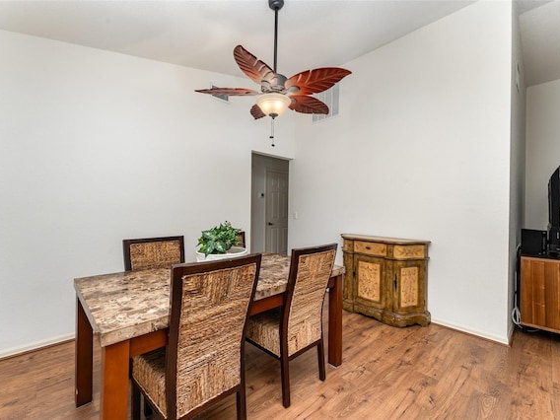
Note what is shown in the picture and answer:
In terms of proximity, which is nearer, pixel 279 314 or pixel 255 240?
pixel 279 314

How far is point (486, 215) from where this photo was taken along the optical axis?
2.52 meters

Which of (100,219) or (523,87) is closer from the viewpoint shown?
(100,219)

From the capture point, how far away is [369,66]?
11.2 ft

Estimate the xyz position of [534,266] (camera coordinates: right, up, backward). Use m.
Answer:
(2.32, -0.51, -2.47)

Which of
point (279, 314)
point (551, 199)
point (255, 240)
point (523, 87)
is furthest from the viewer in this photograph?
point (255, 240)

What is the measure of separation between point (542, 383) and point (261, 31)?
3618mm

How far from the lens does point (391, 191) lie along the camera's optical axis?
10.5ft

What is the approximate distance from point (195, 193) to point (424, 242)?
265cm

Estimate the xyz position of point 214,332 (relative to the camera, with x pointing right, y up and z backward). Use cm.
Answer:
(-30, -56, -123)

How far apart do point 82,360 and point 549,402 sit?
9.49ft

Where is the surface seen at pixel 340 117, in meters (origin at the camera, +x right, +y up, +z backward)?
(0.84, 1.27, -3.74)

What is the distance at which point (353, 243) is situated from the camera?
3163 millimetres

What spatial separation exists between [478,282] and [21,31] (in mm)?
4611

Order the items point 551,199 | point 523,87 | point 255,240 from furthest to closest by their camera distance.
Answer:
point 255,240
point 523,87
point 551,199

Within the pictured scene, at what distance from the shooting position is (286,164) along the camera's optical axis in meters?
5.65

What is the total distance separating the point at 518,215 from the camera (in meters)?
3.21

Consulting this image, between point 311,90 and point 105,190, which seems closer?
point 311,90

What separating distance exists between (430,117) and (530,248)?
1603 millimetres

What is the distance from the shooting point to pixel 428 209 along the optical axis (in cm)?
290

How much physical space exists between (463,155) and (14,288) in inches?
166

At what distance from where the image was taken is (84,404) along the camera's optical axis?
1.67 m

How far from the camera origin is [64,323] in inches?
98.3
